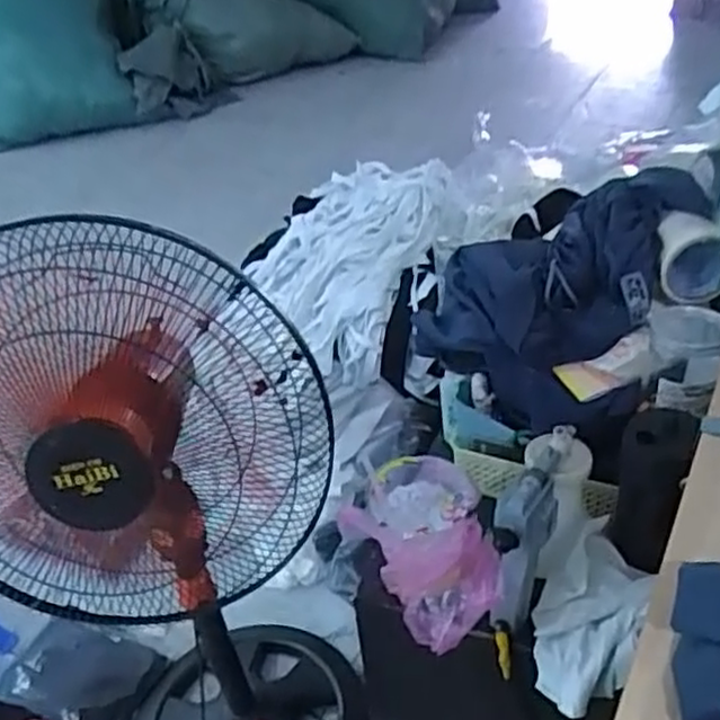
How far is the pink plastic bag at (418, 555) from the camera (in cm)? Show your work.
Edges: (379, 468), (480, 619)
Real size ~ 20.8 cm
Apparent size = sqrt((480 - 379)**2 + (619 - 468)**2) = 182 px
Focal length ~ 790 px
Depth = focal length * real size / apparent size = 790 * 20.8 / 182 = 90.3 cm
